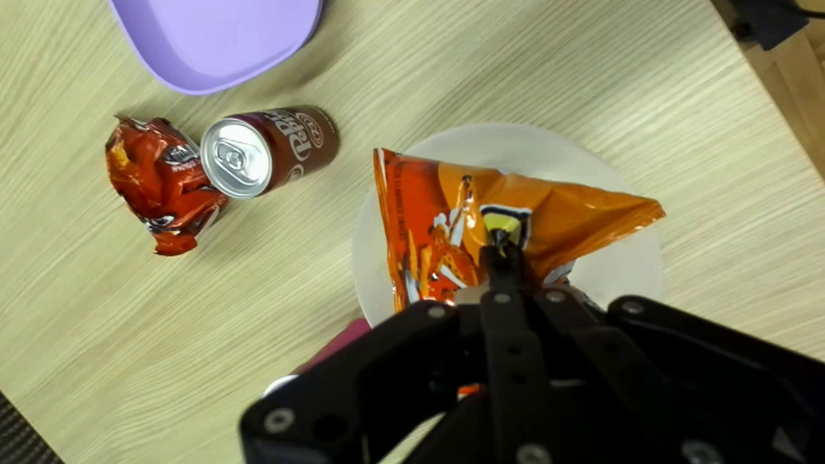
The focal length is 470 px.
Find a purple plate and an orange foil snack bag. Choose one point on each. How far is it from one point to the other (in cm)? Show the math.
Purple plate: at (207, 42), depth: about 40.3 cm
Orange foil snack bag: at (158, 179), depth: about 40.3 cm
Offset across the image: about 12.4 cm
Depth offset = 40.3 - 40.3 = 0.0 cm
Distance = sqrt(offset across the image^2 + depth offset^2) = sqrt(12.4^2 + 0.0^2) = 12.4 cm
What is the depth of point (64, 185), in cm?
50.1
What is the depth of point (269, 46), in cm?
38.8
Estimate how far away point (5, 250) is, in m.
0.559
